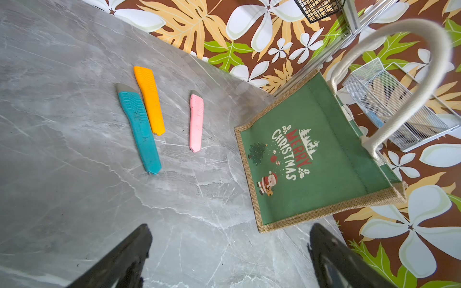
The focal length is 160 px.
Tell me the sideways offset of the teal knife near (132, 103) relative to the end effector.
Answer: Left by 164 millimetres
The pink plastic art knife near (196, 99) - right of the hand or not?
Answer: No
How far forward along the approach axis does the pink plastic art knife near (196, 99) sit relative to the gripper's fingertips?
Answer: About 324 millimetres
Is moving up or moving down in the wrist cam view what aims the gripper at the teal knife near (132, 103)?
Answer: Up
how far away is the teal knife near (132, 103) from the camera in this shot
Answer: About 272 millimetres
